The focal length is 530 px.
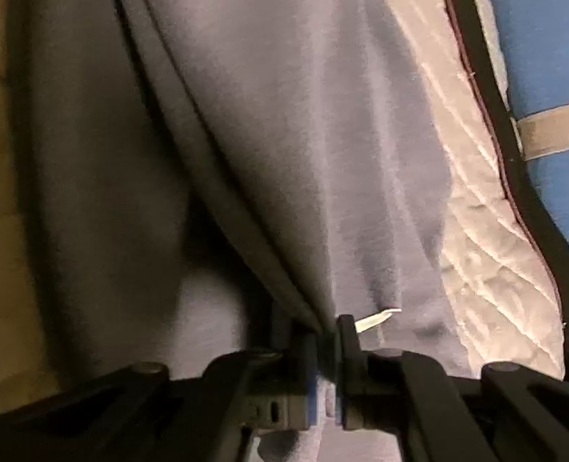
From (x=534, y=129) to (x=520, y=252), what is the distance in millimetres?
143

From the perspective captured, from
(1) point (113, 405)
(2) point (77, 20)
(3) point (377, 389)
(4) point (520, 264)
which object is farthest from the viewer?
(4) point (520, 264)

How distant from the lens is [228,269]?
15.1 cm

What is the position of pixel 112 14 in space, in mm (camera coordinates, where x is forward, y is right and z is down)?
(135, -49, -60)

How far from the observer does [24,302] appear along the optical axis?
0.454 feet

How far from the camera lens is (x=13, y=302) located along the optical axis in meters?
0.136

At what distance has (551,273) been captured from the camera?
0.427 meters

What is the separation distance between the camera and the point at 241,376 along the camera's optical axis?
88 millimetres

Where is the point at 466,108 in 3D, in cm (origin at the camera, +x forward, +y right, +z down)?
(40.9, 14.9, -10.0)

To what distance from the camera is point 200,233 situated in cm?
14.7

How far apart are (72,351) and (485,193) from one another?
35.5cm

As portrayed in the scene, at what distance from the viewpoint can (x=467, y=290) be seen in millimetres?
345

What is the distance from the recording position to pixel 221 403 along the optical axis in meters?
0.077

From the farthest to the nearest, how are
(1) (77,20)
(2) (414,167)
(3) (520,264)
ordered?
(3) (520,264) > (2) (414,167) > (1) (77,20)

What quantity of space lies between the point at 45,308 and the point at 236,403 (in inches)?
3.40

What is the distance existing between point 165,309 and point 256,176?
4.4cm

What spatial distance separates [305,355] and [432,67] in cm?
32.5

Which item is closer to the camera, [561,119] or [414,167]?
[414,167]

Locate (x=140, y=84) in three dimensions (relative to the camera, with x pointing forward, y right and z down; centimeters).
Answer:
(14.0, -4.1, -4.0)

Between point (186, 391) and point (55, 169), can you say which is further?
point (55, 169)

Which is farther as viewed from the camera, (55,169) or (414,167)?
(414,167)

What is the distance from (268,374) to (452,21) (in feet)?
1.339

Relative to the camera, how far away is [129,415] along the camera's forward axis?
0.072 meters
